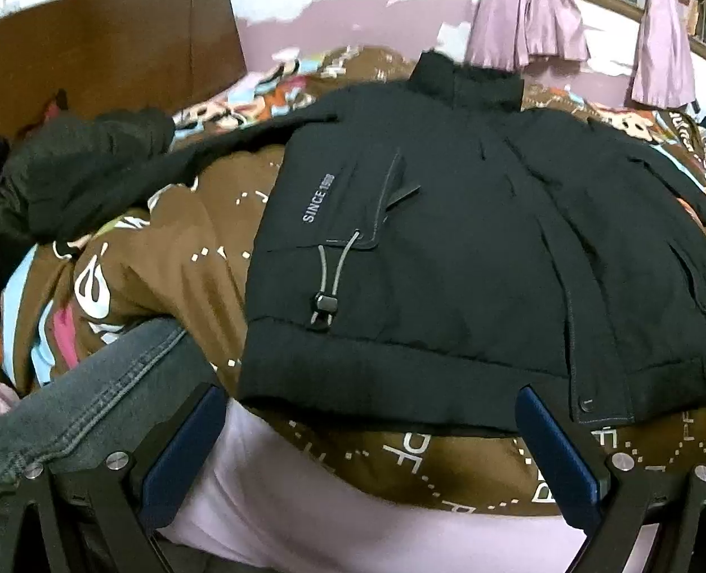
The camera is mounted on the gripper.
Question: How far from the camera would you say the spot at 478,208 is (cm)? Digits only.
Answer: 23.7

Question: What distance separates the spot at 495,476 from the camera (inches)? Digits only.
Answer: 7.0

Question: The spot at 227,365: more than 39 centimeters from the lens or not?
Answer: No.

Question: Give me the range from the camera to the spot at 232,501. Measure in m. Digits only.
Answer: 0.202

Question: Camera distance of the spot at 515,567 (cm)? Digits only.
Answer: 16.2

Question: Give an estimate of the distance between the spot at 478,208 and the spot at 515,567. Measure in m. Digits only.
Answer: 0.266

